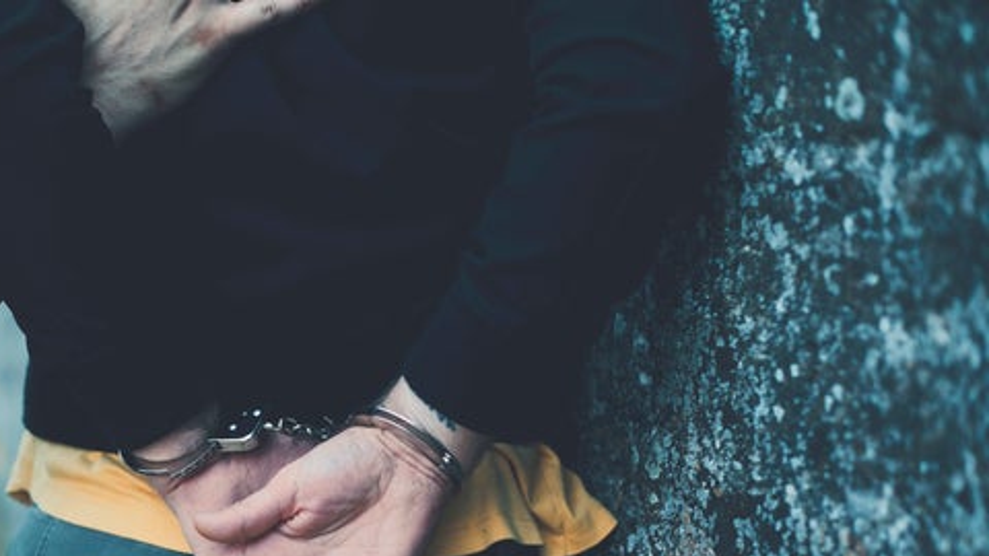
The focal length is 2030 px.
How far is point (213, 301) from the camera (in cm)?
102.7
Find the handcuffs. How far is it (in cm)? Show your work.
Location: (293, 427)
Endpoints: (120, 452), (433, 435)
Apparent size = √((433 − 120)² + (452 − 435)²) = 313 px
Real size ≈ 15.9 cm
Distance = focal length × real size ÷ apparent size = 2030 × 15.9 ÷ 313 = 103.1 cm
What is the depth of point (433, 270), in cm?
102.0
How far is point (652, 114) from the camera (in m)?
0.933
